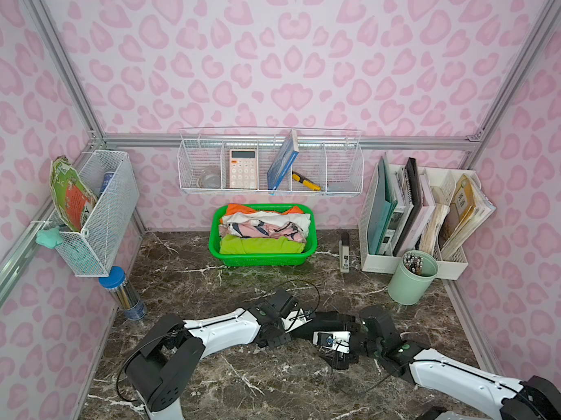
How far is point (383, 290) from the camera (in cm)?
104.6
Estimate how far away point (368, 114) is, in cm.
93.2
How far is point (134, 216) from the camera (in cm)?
120.8
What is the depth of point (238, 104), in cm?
90.8
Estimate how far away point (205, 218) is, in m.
1.233
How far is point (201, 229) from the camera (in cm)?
125.1
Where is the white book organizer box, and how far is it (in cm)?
(405, 209), 93.9 cm
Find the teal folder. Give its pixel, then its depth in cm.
(383, 208), 88.6 cm
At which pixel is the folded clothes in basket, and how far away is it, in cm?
(244, 229), 107.2 cm
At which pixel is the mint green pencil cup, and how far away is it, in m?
(406, 287), 0.951 m
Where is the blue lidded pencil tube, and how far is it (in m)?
(123, 293), 0.876 m
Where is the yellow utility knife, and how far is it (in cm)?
(297, 177), 99.9 cm
